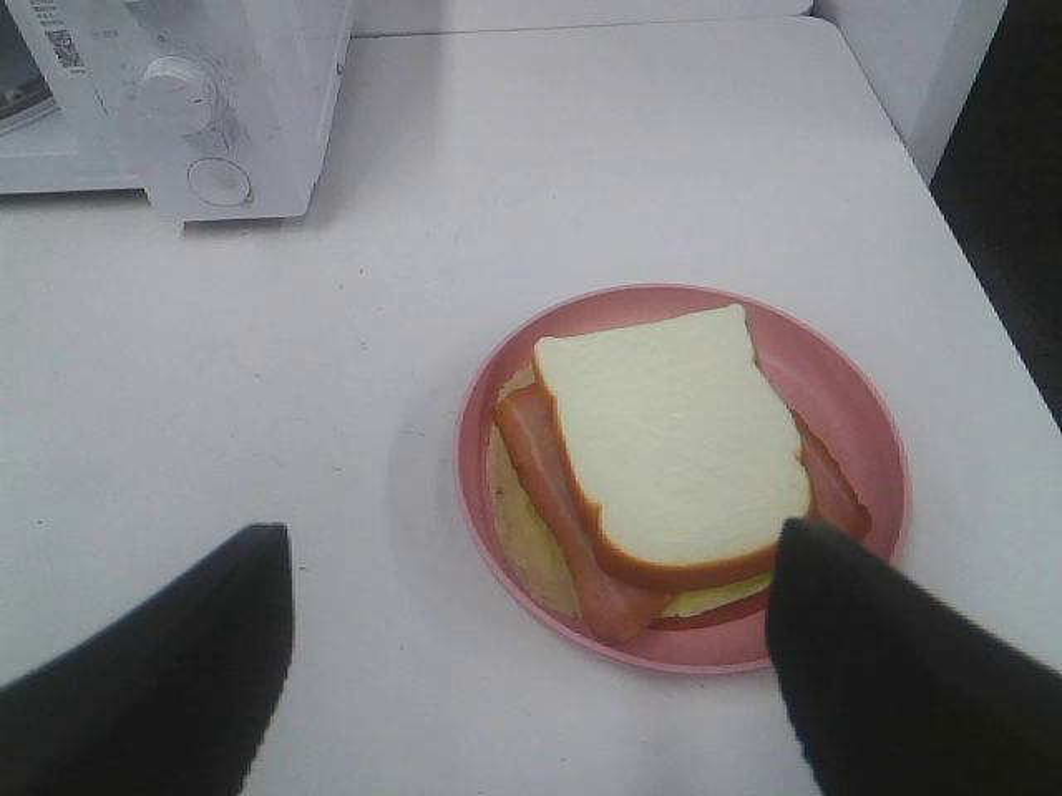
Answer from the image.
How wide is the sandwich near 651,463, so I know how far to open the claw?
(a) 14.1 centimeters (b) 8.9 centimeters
a

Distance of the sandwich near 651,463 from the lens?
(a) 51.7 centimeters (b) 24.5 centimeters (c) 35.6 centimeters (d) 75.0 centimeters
c

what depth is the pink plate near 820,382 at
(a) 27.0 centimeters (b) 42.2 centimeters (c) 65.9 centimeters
b

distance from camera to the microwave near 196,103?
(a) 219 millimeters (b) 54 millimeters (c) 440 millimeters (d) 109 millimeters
c

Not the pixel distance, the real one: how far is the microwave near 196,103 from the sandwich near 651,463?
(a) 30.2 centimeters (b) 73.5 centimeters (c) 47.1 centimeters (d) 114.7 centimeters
a

